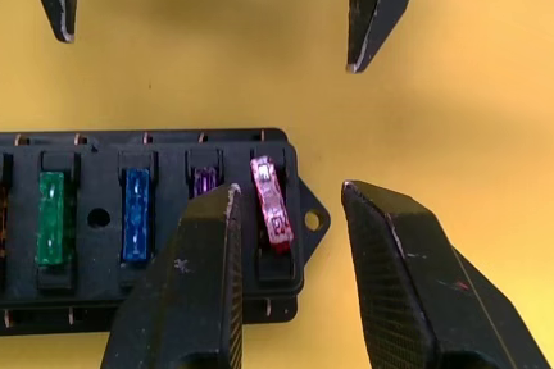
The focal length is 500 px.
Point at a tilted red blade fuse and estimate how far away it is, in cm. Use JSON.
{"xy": [269, 203], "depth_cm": 11.7}
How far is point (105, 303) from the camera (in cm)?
11.5
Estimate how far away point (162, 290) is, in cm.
6.7
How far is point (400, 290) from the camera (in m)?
0.068
